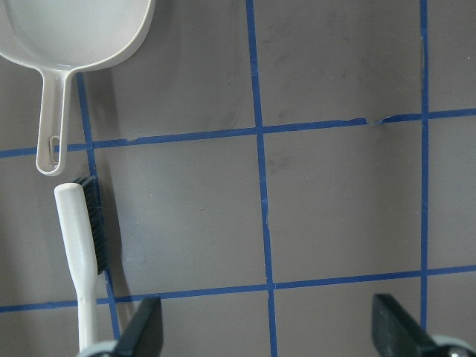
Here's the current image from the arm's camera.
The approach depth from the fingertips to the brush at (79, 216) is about 28.8 centimeters.
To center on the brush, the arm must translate left.
